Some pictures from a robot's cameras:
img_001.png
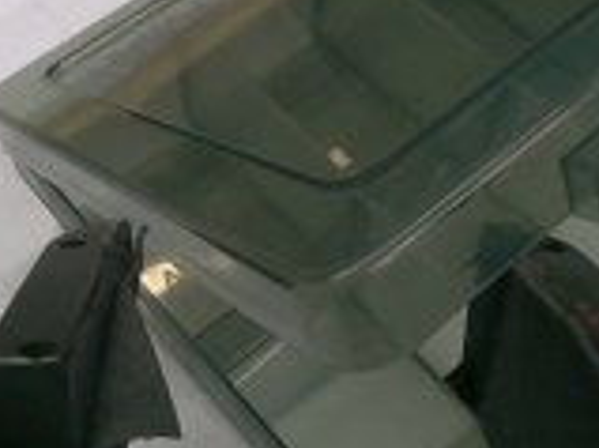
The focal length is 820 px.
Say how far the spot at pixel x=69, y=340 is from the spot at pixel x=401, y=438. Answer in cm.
13.4
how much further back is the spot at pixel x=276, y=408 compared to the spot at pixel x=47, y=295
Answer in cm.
11.0
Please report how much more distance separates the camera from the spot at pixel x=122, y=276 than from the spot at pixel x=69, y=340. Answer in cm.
2.2
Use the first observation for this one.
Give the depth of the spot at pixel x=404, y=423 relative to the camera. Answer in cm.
19.7
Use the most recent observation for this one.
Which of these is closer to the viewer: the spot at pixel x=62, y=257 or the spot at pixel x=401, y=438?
spot at pixel x=62, y=257
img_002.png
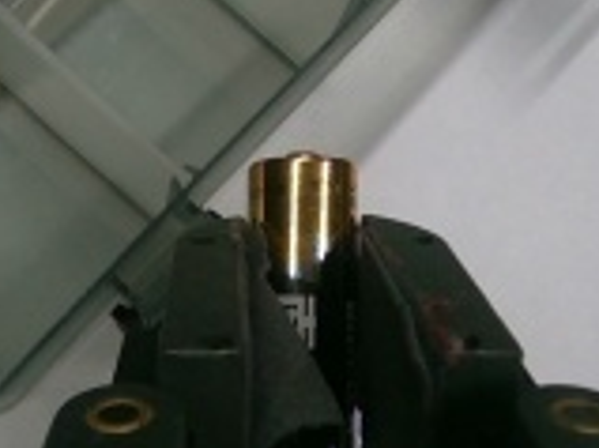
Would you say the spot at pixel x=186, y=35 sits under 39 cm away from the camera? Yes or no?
yes
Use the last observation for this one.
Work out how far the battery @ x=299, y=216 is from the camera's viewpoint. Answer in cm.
8.9
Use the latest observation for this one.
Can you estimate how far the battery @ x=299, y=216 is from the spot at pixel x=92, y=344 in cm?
9.0
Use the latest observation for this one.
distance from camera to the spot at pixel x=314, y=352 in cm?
9.1
